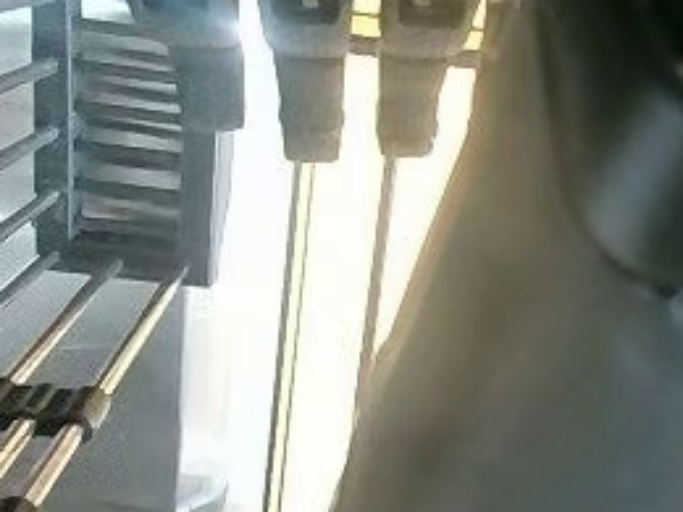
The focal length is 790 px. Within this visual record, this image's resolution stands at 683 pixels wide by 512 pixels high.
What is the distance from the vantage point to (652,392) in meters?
0.055

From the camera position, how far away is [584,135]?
0.168 feet

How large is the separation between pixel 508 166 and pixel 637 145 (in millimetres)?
10

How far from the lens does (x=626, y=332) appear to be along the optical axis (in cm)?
5.3

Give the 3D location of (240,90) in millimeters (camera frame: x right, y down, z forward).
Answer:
(-17, -29, 139)

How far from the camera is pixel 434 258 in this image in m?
0.064

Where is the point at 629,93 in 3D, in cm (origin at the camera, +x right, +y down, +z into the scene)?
(1.8, -1.0, 4.9)

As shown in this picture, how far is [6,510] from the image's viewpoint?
0.766 ft

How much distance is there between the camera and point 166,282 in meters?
0.416

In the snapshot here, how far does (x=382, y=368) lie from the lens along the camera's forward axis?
0.073 metres

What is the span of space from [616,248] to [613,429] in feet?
0.048

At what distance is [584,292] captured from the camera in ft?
0.176

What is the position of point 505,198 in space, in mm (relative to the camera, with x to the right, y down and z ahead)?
(12, -4, 57)

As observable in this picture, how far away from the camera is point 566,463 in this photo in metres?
0.060
